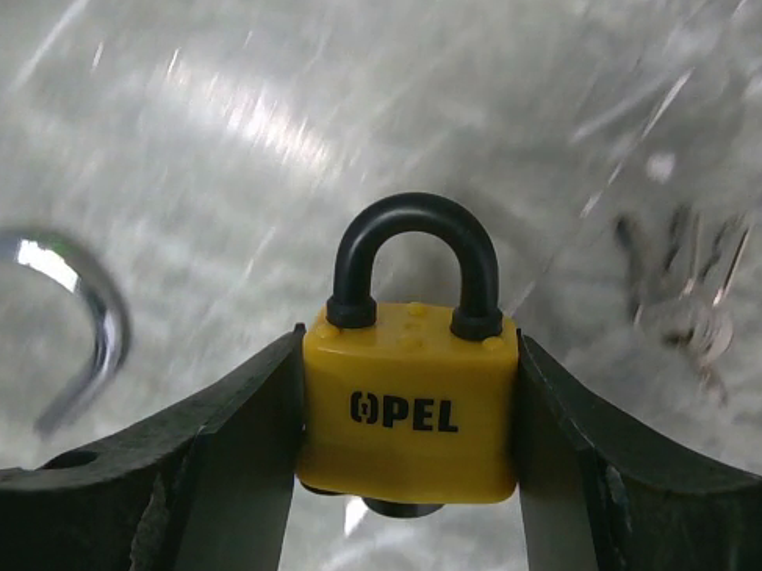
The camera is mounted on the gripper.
Please estimate the real-world length of the small brass padlock @ (x=409, y=380), taking its longest visible dimension.
Approx. 6.4 cm

How wide is the small brass padlock @ (x=409, y=380), for grasping purposes?
Approx. 4.3 cm

